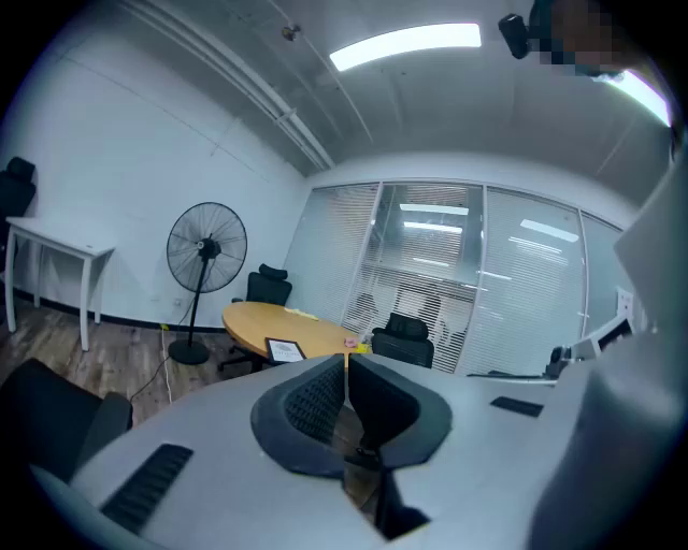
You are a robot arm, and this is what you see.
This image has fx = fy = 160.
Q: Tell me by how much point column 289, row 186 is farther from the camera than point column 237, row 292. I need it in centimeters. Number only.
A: 35
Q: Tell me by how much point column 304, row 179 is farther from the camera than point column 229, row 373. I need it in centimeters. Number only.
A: 121
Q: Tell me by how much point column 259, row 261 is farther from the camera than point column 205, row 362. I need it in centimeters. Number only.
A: 86
